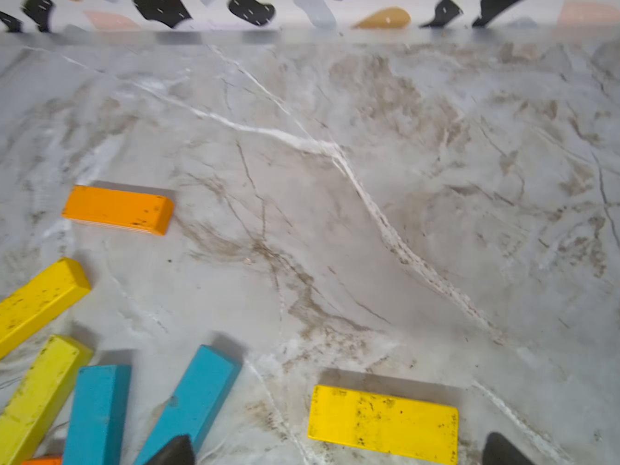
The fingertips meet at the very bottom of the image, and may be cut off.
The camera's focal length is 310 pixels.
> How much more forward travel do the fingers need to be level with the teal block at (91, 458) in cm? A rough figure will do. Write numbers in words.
Seven centimetres
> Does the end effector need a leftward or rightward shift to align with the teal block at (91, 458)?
Left
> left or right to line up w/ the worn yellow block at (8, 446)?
Left
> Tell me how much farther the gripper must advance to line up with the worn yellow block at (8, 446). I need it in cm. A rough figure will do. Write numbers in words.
Eight centimetres
